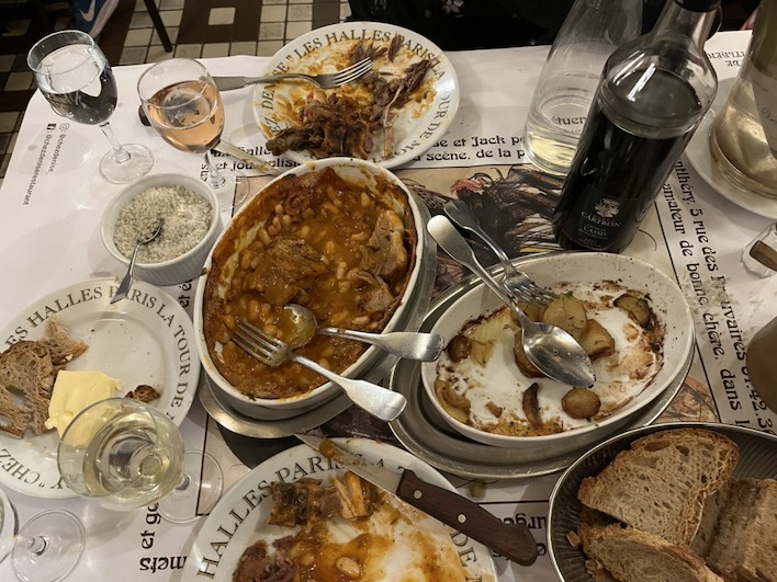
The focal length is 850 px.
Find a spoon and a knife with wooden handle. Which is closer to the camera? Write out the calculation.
Spoon: at (532, 333), depth: about 80.0 cm
Knife with wooden handle: at (439, 504), depth: about 71.7 cm
Depths: 71.7 < 80.0
Answer: knife with wooden handle
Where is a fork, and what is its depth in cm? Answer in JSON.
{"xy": [351, 387], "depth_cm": 75.8}
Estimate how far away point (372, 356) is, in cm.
79.4
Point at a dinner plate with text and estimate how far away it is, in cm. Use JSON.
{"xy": [335, 57], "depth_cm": 108.2}
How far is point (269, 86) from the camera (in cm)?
103.9
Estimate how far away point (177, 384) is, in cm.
80.9
